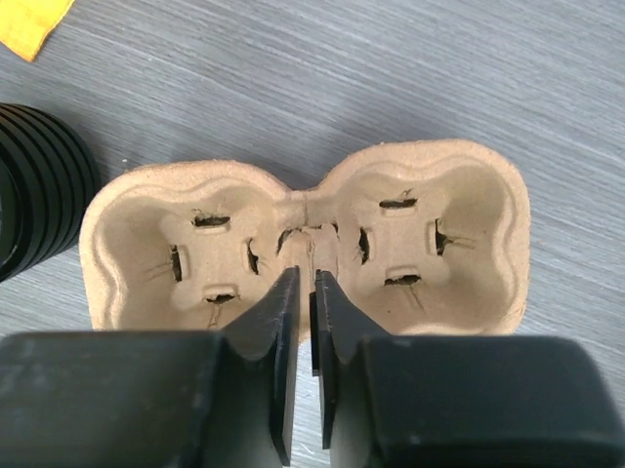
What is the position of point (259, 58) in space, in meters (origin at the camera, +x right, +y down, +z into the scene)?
(-0.034, -0.108, 0.235)

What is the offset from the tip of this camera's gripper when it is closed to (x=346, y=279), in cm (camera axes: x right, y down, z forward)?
(1.9, 0.5, 4.1)

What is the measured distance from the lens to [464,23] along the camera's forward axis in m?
0.237

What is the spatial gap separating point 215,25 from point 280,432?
0.231 m

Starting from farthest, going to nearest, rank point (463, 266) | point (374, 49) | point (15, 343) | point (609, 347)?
point (609, 347) > point (374, 49) > point (463, 266) > point (15, 343)

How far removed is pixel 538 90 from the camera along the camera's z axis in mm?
243

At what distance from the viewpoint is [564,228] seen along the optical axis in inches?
10.02

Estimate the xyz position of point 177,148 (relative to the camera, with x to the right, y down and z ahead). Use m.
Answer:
(-0.086, -0.053, 0.239)

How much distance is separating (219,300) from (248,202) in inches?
2.50

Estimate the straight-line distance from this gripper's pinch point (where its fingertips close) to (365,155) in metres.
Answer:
0.063

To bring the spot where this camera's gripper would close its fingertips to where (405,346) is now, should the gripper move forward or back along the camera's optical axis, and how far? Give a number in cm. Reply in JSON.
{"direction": "back", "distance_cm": 11.5}

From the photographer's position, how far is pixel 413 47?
9.35 inches

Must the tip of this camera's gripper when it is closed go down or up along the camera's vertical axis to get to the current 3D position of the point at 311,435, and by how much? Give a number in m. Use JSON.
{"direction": "down", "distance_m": 0.123}

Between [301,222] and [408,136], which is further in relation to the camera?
[408,136]

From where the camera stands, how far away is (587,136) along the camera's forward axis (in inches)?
9.75

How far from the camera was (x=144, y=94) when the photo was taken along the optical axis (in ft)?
0.772

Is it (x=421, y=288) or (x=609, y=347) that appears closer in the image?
(x=421, y=288)

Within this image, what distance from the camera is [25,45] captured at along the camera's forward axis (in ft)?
0.747

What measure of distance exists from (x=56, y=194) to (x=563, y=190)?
29.9cm

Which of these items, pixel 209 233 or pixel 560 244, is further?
pixel 560 244

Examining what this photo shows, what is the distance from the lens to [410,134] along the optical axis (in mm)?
243

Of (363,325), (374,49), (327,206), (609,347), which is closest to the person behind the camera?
(363,325)

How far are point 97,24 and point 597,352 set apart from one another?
393mm

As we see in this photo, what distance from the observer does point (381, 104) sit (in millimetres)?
241

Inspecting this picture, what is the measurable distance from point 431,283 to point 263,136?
0.135 meters

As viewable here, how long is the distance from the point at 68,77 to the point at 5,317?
6.33 inches

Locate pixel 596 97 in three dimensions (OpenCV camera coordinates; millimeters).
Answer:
(183, -88, 245)
